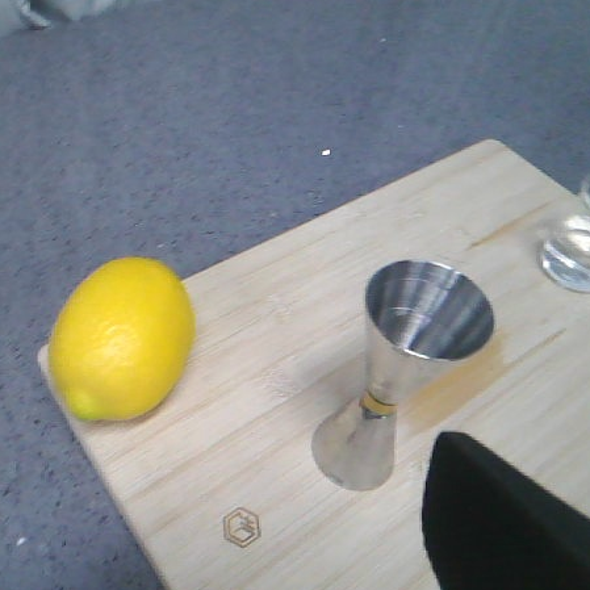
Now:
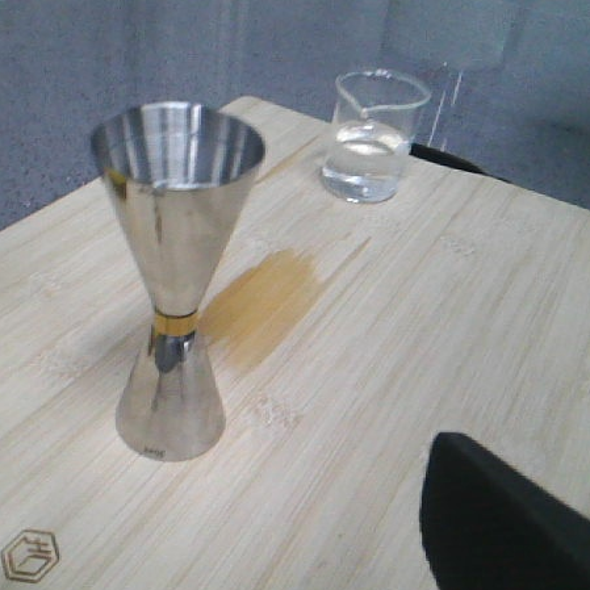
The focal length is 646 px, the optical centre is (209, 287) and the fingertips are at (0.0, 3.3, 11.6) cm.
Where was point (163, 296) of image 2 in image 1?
[377, 388]
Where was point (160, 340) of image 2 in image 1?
[364, 410]
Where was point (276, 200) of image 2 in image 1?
[489, 267]
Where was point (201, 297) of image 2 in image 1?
[406, 395]
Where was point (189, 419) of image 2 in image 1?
[368, 466]
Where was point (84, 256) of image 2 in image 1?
[313, 288]
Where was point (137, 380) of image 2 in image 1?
[336, 423]
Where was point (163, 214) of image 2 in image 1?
[404, 363]
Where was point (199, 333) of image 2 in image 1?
[394, 413]
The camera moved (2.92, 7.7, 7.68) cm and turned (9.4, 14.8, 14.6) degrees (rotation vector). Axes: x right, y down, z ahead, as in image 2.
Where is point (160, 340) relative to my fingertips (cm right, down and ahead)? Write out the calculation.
In image 1: (364, 410)
Lens distortion: small
Without the rotation = (364, 410) rotated by (-9.4, -14.8, -14.6) degrees = (238, 494)
Parallax in y = 494 - 340 = 154 px
Pixels from centre = 494 - 287 = 207 px
Depth = (focal length · move down - pixels from centre · move ahead) / parallax = (646 · 7.7 - 207 · 7.68) / 154 = (4974.2 - 1589.76) / 154 = 3384.44 / 154 = 22.0 cm
Right of the camera = (x - centre x) · depth / focal length = (160 - 209) · 22.0 / 646 = -1.7 cm
Down from the camera = (y - centre y) · depth / focal length = (340 - 287) · 22.0 / 646 = 1.8 cm
Offset = (right, down, depth) - fingertips = (-1.7, 1.8, 22.0) - (0.0, 3.3, 11.6) = (-1.7, -1.5, 10.4) cm
If I closed now, would that point be between the fingertips? no
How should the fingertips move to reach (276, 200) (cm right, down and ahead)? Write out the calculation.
In image 1: (489, 267)
Lens distortion: small
Without the rotation = (489, 267) rotated by (-9.4, -14.8, -14.6) degrees = (309, 326)
Parallax in y = 326 - 200 = 126 px
Pixels from centre = 326 - 287 = 39 px
Depth = (focal length · move down - pixels from centre · move ahead) / parallax = (646 · 7.7 - 39 · 7.68) / 126 = (4974.2 - 299.52) / 126 = 4674.68 / 126 = 37.1 cm
Right of the camera = (x - centre x) · depth / focal length = (276 - 209) · 37.1 / 646 = 3.8 cm
Down from the camera = (y - centre y) · depth / focal length = (200 - 287) · 37.1 / 646 = -5.0 cm
Offset = (right, down, depth) - fingertips = (3.8, -5.0, 37.1) - (0.0, 3.3, 11.6) = (3.8, -8.3, 25.5) cm
If I closed now, would that point be between the fingertips? no
